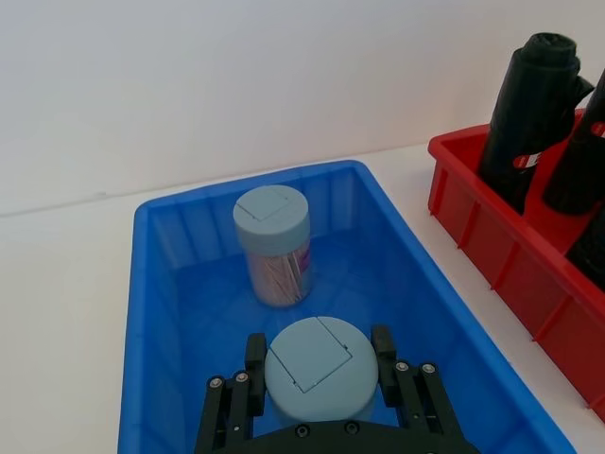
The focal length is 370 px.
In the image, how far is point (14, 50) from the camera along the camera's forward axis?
285 millimetres

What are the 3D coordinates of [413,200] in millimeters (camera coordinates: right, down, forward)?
(109, -21, 373)

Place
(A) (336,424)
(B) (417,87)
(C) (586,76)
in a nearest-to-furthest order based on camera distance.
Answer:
1. (A) (336,424)
2. (B) (417,87)
3. (C) (586,76)

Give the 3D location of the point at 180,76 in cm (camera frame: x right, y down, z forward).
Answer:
(-11.0, -13.0, 33.0)

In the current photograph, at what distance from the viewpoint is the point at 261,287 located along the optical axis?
0.859 ft

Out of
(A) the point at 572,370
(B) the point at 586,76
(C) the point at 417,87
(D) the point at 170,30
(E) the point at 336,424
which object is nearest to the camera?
(E) the point at 336,424

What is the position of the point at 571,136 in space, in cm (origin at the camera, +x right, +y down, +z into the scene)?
(22.4, -7.1, 30.9)

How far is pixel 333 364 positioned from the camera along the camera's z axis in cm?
16.2

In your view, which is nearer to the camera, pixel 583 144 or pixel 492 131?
pixel 492 131

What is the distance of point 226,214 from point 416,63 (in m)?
0.25

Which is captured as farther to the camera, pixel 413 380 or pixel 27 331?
pixel 27 331

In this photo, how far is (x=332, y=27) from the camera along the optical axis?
336 millimetres

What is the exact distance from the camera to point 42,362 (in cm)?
25.9

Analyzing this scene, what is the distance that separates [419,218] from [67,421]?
0.31m

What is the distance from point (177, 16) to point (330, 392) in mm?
300

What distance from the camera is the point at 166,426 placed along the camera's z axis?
186 mm

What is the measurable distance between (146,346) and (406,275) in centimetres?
15.6

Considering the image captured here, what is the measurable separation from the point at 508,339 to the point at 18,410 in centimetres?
32.8

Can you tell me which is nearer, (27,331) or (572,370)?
(572,370)

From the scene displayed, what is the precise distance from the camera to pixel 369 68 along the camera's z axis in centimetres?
37.1

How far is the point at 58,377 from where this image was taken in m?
0.25

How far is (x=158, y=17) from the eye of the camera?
29.6cm

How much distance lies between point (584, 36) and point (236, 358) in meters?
0.49
